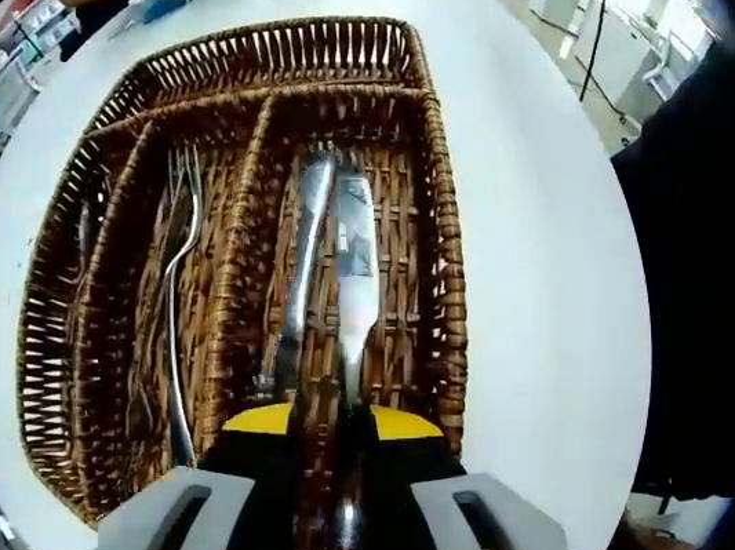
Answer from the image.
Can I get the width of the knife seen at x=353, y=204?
About 1.9 centimeters, judging by the image.

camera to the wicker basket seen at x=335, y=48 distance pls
That's 18.4 centimeters.

